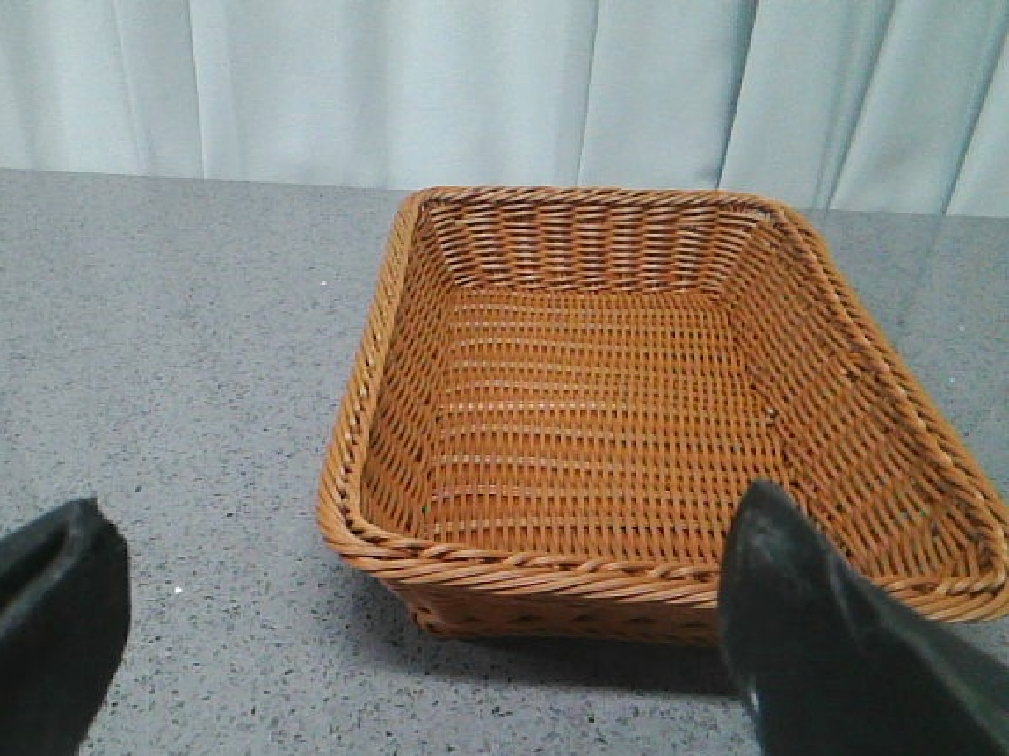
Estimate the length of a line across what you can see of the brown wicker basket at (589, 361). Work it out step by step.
Real size ~ 24.3 cm
Opposite edges: (341, 406), (947, 424)
Size in pixels = sqrt((947 - 341)**2 + (424 - 406)**2) = 606 px
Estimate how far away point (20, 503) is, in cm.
39.2
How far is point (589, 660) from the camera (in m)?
0.327
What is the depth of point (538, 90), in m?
0.682
